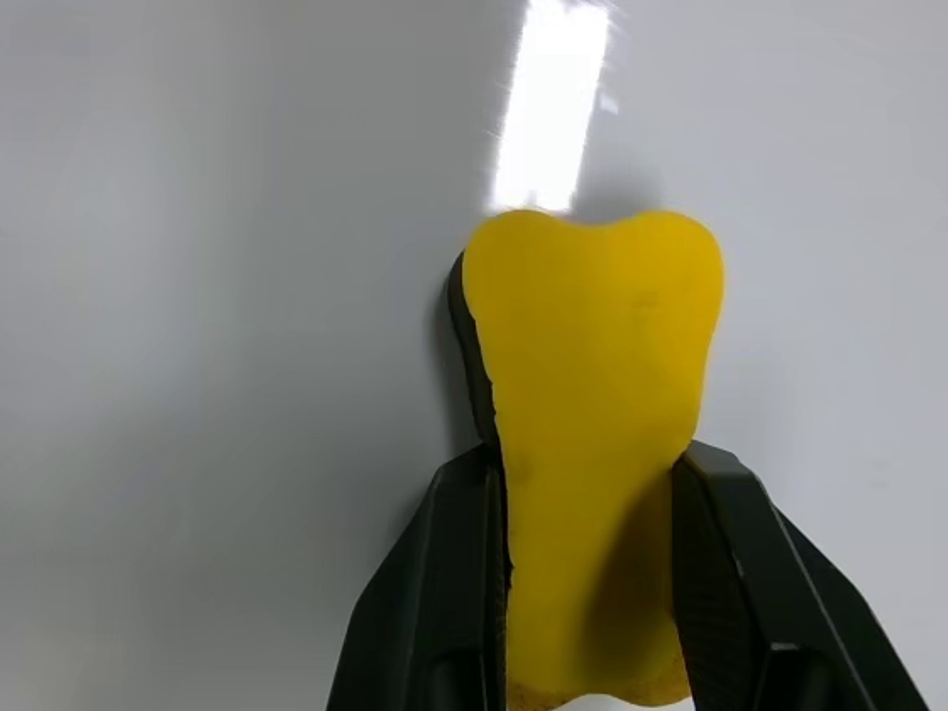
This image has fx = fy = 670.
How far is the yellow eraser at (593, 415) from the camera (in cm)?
9.0
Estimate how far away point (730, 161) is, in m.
0.108
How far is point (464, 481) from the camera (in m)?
0.081
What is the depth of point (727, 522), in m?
0.073
